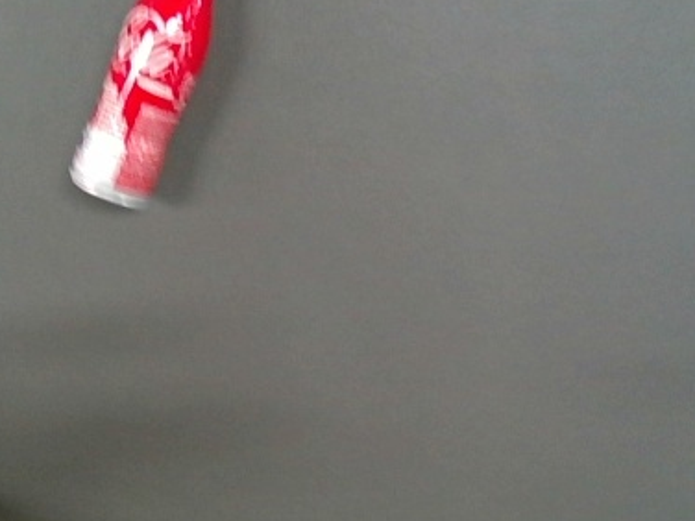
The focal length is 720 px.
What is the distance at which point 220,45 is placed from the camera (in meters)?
0.48

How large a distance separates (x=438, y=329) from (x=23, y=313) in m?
0.30

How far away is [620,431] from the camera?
0.56m

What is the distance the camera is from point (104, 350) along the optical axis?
514 millimetres

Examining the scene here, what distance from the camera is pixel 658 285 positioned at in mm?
532

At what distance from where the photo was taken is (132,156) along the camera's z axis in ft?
1.45

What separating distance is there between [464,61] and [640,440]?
1.054 ft

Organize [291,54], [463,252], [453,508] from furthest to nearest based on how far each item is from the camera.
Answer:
[453,508] > [463,252] > [291,54]

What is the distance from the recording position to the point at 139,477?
21.16 inches

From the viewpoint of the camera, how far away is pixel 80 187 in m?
0.49

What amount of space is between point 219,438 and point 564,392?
267 millimetres

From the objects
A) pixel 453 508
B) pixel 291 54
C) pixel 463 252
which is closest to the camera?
pixel 291 54

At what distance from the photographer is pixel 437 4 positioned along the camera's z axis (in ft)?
1.58

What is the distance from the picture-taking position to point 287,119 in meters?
0.49

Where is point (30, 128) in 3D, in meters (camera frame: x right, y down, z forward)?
(-0.215, -0.090, 0.479)

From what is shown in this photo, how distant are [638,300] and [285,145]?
28.3cm

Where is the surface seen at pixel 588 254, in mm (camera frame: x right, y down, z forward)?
(174, -4, 523)

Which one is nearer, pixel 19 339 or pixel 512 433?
pixel 19 339

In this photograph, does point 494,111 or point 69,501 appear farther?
point 69,501

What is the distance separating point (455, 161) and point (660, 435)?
273 millimetres

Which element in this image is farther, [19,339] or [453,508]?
[453,508]

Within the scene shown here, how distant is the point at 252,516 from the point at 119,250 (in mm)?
233

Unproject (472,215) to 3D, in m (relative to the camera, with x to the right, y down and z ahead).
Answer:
(0.088, -0.032, 0.511)
